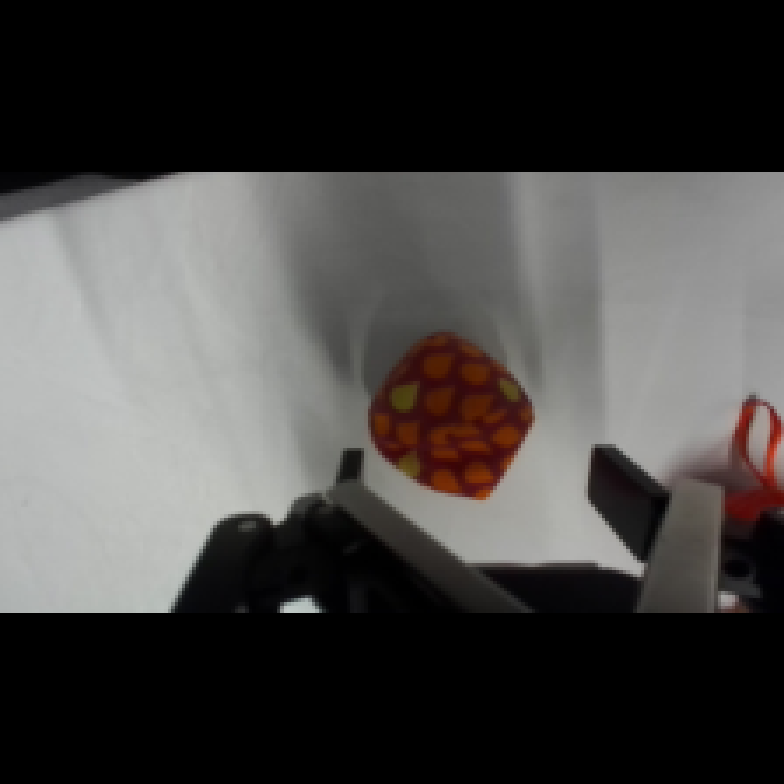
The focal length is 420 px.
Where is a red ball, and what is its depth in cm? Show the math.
Location: (453, 418)
Opposite edges: (387, 375), (512, 458)
Apparent size = sqrt((512 - 387)**2 + (458 - 375)**2) = 150 px
True size ~ 6.0 cm
Distance from the camera = focal length * true size / apparent size = 420 * 6.0 / 150 = 16.8 cm
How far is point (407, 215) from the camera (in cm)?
18.4
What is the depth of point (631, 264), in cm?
18.9
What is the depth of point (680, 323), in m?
0.197
